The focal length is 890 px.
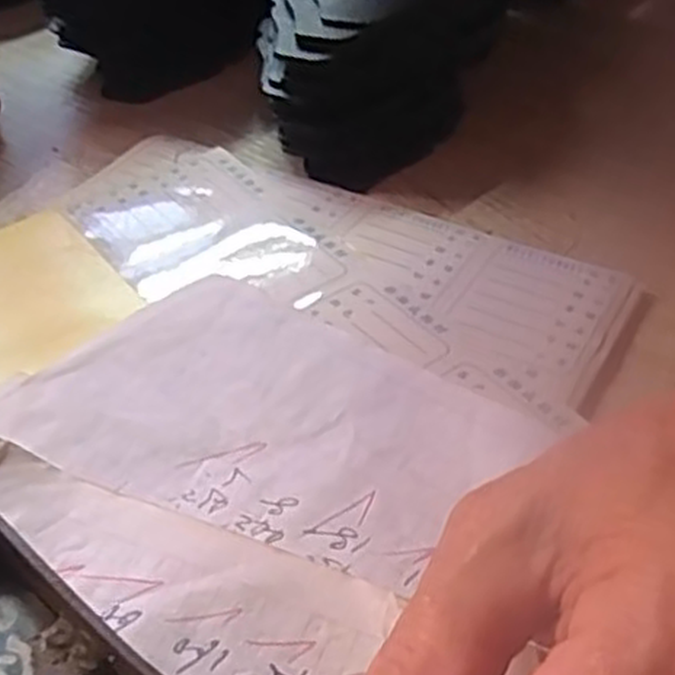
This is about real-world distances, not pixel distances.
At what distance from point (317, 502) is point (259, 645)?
4.3 cm

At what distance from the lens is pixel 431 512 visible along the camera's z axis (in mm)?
219

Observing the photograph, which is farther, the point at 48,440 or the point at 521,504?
the point at 48,440

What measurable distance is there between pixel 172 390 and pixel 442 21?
0.399 meters

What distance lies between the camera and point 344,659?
185 millimetres

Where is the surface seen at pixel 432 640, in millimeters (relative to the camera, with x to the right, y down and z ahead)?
(17, 54, 155)

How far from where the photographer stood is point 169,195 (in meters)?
0.336

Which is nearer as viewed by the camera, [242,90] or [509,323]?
[509,323]

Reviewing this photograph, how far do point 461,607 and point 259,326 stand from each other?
0.435ft

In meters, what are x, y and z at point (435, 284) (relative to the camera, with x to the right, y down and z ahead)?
(0.033, -0.017, 0.297)

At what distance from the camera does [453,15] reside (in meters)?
0.568

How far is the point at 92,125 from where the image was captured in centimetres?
39.0

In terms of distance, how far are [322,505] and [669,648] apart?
4.26 inches

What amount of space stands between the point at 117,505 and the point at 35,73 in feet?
0.921

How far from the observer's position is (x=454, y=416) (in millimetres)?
242

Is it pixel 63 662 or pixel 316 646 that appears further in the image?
pixel 316 646

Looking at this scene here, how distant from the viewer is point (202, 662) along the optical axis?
7.36 inches

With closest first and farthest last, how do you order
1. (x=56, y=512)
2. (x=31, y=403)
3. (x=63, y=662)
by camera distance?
(x=63, y=662), (x=56, y=512), (x=31, y=403)

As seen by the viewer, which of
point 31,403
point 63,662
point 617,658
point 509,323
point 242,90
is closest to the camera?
point 617,658

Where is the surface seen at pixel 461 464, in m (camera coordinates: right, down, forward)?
(0.032, 0.033, 0.229)

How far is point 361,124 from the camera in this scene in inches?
22.91

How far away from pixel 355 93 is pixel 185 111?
0.653 ft

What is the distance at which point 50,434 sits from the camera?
23.7 cm
